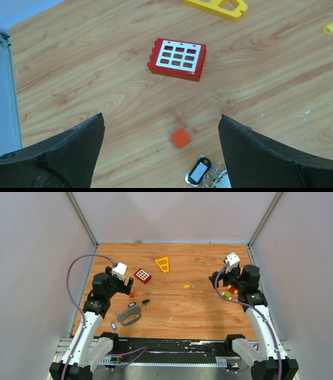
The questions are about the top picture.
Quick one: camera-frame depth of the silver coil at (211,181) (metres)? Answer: 0.318 metres from the camera.
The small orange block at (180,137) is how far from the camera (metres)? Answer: About 0.327 metres.
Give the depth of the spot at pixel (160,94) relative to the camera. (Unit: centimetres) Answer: Its depth is about 38.5 centimetres.
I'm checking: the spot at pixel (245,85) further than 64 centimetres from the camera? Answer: no
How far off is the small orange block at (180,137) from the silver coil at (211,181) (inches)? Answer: Just about 3.4 inches.
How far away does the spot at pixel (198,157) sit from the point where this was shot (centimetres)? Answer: Estimated at 33.5 centimetres.
